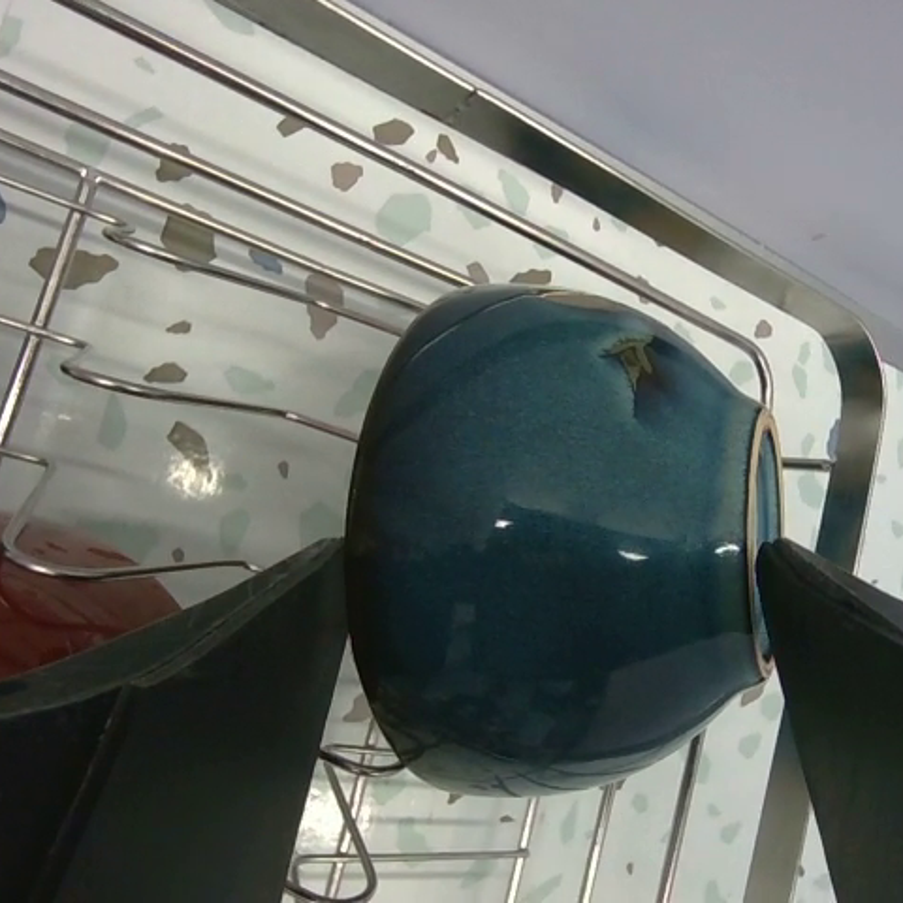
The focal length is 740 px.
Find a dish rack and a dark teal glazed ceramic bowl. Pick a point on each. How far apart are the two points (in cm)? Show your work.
Dish rack: pixel (362, 762), depth ≈ 23.8 cm
Dark teal glazed ceramic bowl: pixel (567, 484), depth ≈ 12.7 cm
Offset in the image plane ≈ 11.4 cm
Depth offset = 23.8 - 12.7 = 11.1 cm
Distance = sqrt(offset in the image plane^2 + depth offset^2) = sqrt(11.4^2 + 11.1^2) = 15.9 cm
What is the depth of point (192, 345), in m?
0.212
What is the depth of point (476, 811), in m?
0.260
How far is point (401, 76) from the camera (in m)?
0.239
